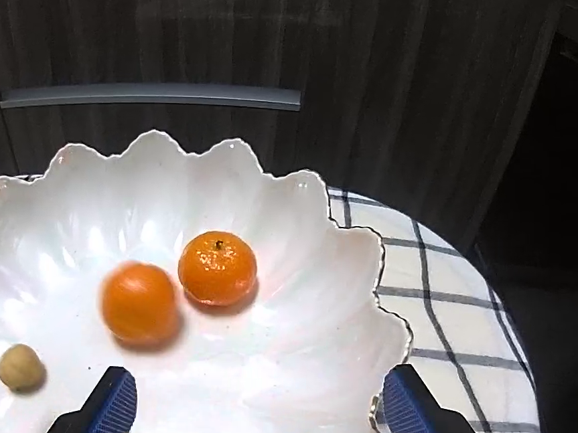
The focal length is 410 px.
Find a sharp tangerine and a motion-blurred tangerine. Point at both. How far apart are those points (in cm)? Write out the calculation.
Sharp tangerine: pixel (218, 269), depth: about 23.9 cm
Motion-blurred tangerine: pixel (139, 302), depth: about 21.4 cm
Offset across the image: about 4.4 cm
Depth offset = 23.9 - 21.4 = 2.5 cm
Total distance = sqrt(offset across the image^2 + depth offset^2) = sqrt(4.4^2 + 2.5^2) = 5.1 cm
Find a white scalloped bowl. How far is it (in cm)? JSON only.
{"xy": [320, 369], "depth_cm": 21.5}
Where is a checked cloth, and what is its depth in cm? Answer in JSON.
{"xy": [454, 282], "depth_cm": 29.5}
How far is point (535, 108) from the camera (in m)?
0.55
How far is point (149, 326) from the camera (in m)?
0.22
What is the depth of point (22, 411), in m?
0.20
